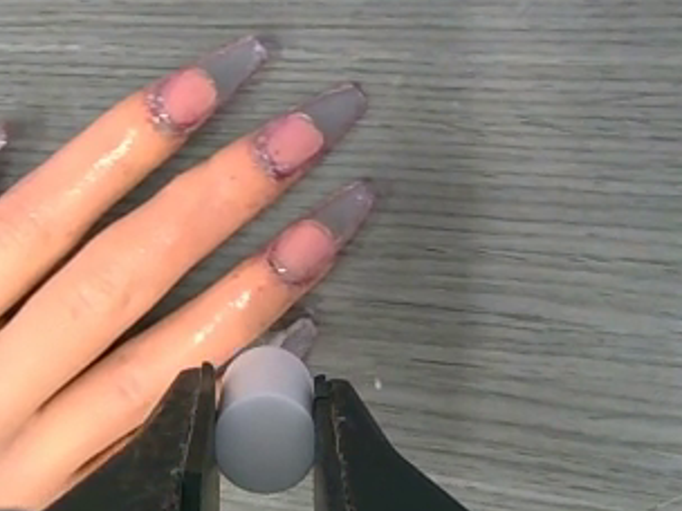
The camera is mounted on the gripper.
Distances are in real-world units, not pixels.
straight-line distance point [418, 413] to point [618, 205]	2 in
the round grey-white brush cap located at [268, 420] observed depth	5 in
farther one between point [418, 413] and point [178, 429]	Point [418, 413]
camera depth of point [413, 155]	7 in
